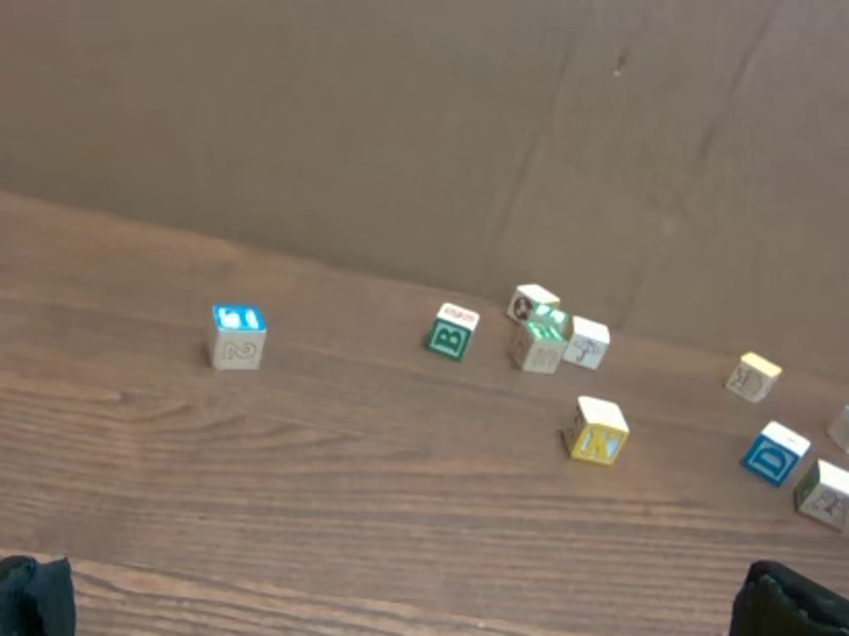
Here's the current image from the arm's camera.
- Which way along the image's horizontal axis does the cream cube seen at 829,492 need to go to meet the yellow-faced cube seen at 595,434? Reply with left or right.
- left
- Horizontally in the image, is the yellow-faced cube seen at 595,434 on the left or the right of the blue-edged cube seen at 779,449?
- left
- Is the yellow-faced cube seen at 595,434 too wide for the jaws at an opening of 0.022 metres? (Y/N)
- Y
